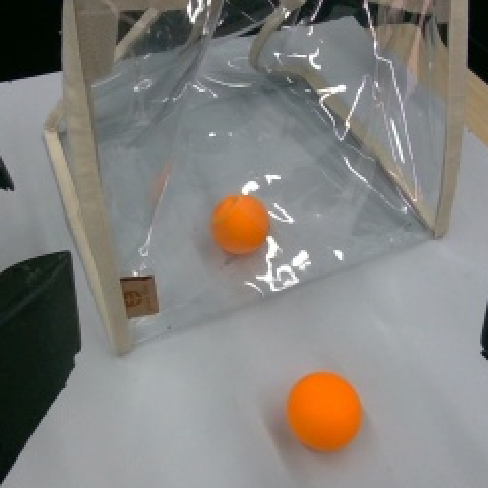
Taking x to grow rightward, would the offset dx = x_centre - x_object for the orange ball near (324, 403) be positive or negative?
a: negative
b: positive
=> a
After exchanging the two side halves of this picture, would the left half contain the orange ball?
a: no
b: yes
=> b
